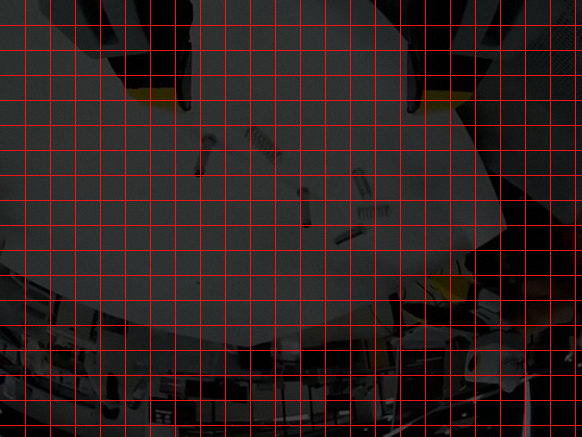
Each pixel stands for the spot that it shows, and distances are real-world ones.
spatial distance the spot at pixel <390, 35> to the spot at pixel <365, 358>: 5388 millimeters.
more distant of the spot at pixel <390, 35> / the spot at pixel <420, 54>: The spot at pixel <390, 35>.
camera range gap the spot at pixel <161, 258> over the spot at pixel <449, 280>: 256 millimeters.
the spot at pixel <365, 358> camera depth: 4470 millimeters.
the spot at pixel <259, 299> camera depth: 654 millimeters.
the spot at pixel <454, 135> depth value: 275 millimeters.
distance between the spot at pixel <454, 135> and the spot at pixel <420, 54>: 283 millimeters.
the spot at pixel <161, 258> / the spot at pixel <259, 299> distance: 286 millimeters.
